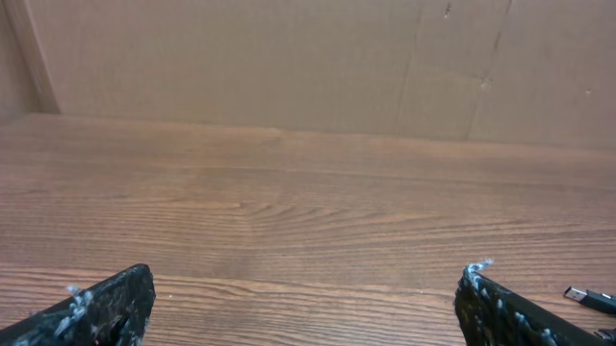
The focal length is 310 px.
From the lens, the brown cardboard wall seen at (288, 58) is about 0.556 metres away.
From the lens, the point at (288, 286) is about 0.295 metres away.
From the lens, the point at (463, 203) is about 0.430 metres away.
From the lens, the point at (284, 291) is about 0.289 metres away.
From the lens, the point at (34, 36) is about 0.553 metres away.
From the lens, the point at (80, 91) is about 0.600 metres away.
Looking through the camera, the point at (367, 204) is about 0.415 metres away.
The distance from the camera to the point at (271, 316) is 0.267 metres.
